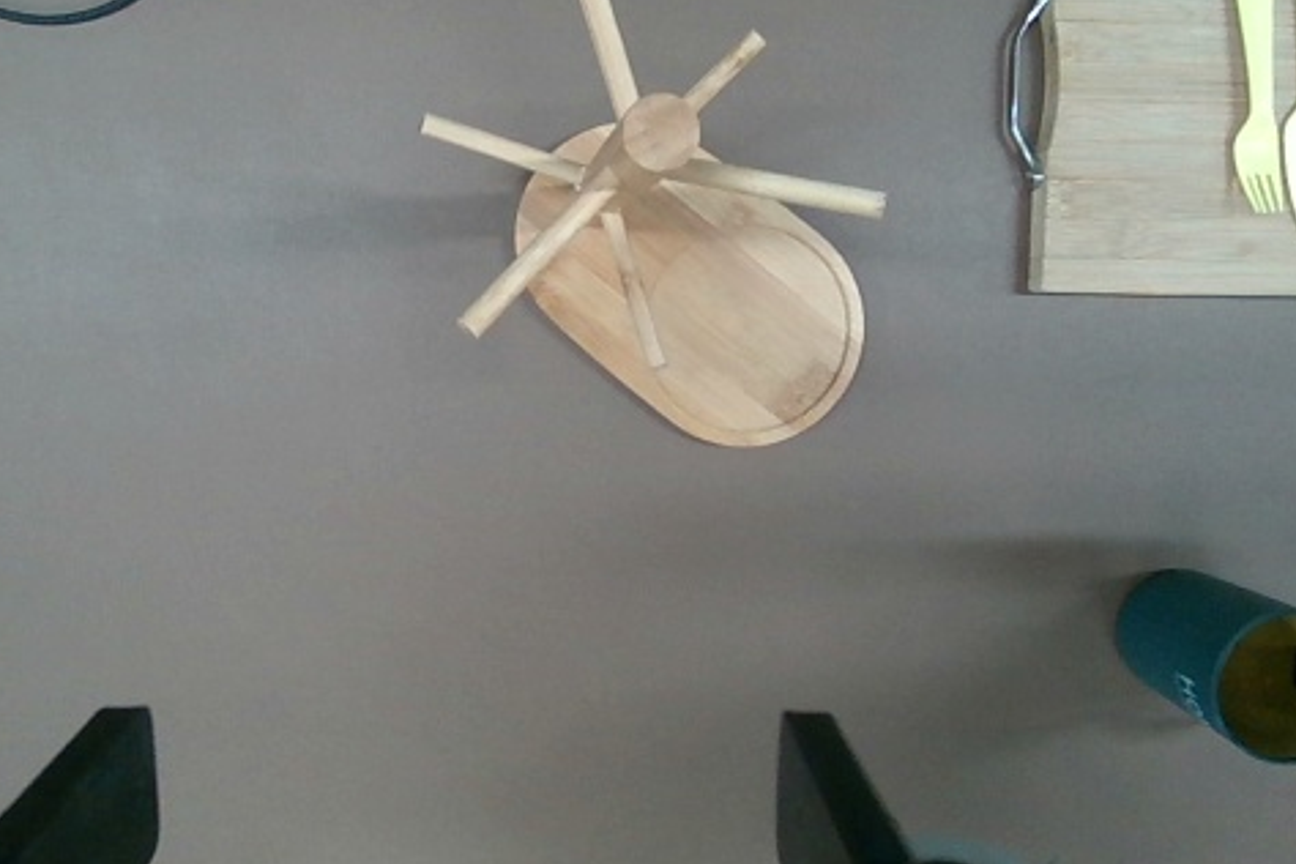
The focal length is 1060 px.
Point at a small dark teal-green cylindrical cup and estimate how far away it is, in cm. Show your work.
Location: (1215, 646)
Edge pixels: (1201, 717), (1259, 596)
Apparent size = sqrt((1259 - 1201)^2 + (717 - 596)^2) = 134 px
Actual size ≈ 7.2 cm
Distance from the camera = focal length * actual size / apparent size = 1060 * 7.2 / 134 = 57.0 cm
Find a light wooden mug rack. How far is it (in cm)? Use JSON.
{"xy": [668, 258], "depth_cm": 60.7}
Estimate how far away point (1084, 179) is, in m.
0.605
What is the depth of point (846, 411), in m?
0.627
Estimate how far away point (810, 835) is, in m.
0.132
